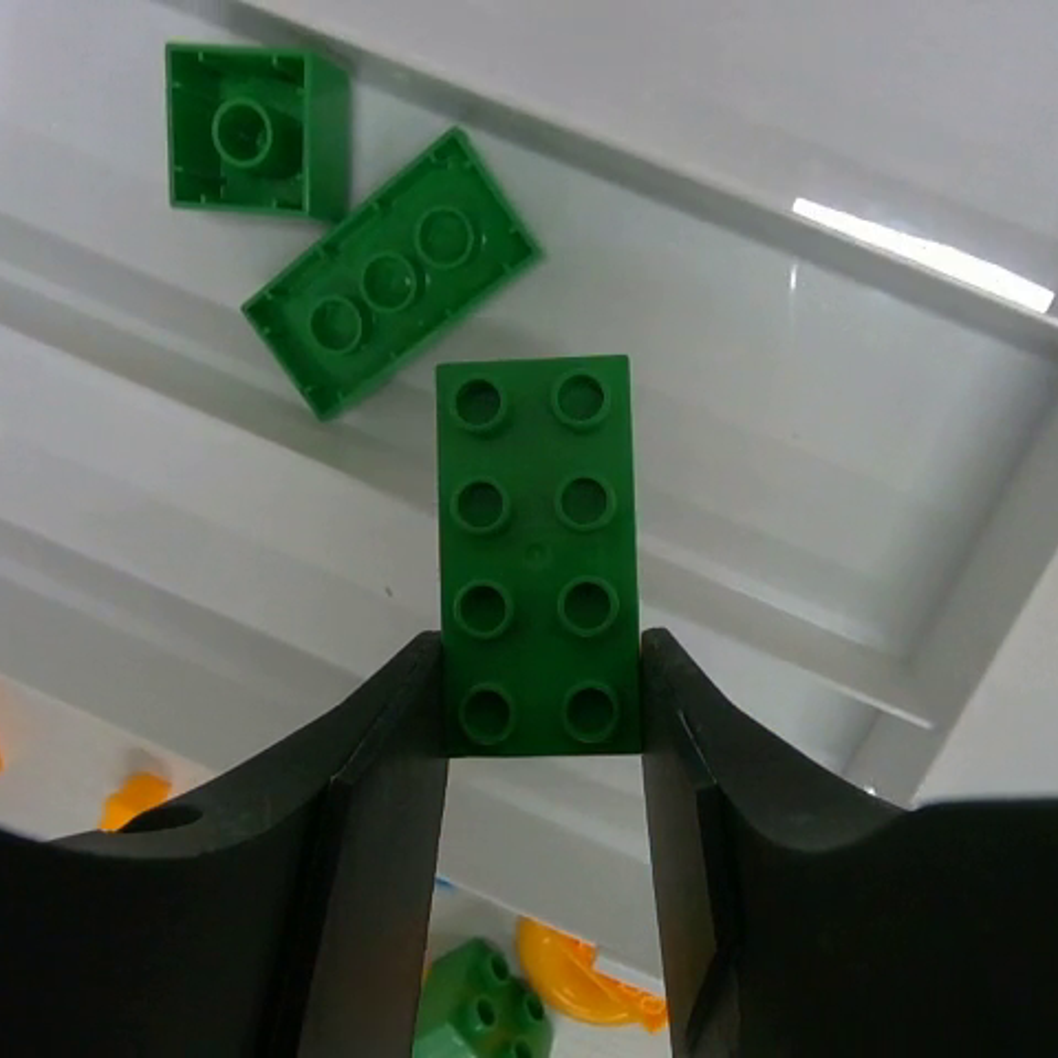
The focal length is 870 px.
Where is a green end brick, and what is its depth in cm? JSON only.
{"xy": [437, 241], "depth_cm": 18.6}
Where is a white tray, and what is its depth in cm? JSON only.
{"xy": [115, 516], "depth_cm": 22.9}
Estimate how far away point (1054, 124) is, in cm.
17.3
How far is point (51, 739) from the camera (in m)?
0.255
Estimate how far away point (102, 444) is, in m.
0.224
